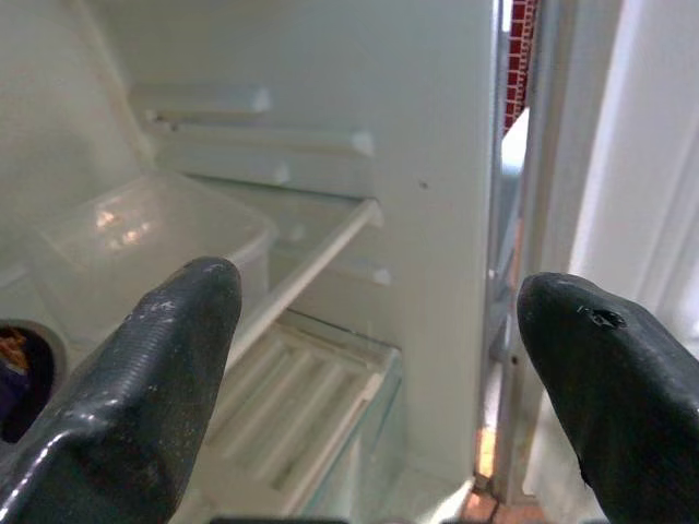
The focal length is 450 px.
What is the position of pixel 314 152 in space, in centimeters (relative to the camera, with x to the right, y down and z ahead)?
(-2.9, -8.2, 33.0)

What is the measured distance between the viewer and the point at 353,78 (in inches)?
10.90

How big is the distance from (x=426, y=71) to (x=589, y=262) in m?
0.15

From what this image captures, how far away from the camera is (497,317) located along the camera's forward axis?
0.36 meters

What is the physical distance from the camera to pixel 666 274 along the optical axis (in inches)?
8.68

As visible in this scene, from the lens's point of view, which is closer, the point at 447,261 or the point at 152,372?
the point at 152,372

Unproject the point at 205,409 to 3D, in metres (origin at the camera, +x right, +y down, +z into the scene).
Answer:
(-0.027, 0.027, 0.080)

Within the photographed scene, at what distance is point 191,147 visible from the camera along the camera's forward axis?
38.7cm

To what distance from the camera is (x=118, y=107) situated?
1.292 feet

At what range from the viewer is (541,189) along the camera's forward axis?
267 millimetres

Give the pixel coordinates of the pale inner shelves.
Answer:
[316,246]

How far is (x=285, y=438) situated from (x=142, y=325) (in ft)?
1.09

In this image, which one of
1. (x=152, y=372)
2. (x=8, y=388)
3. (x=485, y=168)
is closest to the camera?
(x=152, y=372)

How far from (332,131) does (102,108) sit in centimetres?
22.6

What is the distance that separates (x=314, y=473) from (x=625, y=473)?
0.32 metres

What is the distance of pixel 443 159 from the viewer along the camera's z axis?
285 mm

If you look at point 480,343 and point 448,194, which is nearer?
point 448,194

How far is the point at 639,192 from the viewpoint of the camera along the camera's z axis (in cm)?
21.4
